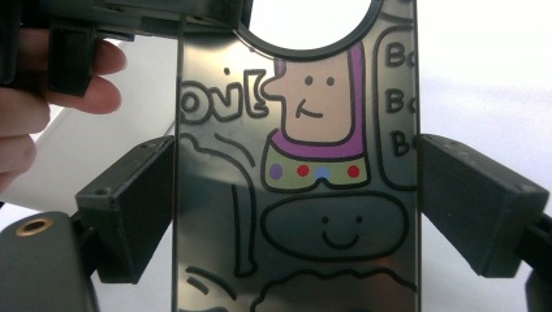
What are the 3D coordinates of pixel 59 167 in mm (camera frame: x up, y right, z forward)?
(-9, -177, 229)

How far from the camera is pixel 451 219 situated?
0.079 metres

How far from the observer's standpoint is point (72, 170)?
0.782 ft

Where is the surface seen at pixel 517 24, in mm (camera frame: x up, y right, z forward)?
(93, 171, 198)

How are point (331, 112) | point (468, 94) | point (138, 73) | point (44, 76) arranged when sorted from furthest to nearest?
1. point (138, 73)
2. point (468, 94)
3. point (44, 76)
4. point (331, 112)

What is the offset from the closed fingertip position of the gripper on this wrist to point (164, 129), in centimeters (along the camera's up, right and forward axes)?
(3.5, -12.6, 18.7)

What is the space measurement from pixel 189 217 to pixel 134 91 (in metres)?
0.219

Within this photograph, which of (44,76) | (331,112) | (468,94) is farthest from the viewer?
(468,94)

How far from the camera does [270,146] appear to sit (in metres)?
0.098

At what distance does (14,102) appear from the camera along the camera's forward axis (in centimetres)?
11.1

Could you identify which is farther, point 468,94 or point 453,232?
point 468,94

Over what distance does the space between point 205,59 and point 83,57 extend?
57 mm

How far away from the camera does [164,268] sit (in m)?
0.221

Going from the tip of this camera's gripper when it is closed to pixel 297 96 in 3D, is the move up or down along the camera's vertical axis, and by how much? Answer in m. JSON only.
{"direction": "up", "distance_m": 0.027}

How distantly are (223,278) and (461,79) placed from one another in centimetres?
20.2

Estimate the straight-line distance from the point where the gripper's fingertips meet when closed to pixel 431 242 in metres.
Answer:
0.096

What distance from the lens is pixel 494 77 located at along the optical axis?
0.186 metres

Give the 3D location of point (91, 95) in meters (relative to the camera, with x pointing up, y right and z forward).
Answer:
(0.025, -0.077, 0.117)

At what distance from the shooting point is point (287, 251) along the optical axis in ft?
0.289

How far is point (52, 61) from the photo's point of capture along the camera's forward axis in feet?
0.374

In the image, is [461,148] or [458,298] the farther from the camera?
[458,298]

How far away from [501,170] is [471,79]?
0.513ft

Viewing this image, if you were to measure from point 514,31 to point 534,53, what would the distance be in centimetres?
2.5

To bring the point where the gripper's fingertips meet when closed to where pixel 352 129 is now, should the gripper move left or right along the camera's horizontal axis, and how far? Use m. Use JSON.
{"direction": "right", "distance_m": 0.018}

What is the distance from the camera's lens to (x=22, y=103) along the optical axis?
11.4 cm

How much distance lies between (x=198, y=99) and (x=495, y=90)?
0.189m

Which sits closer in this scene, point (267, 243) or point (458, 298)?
point (267, 243)
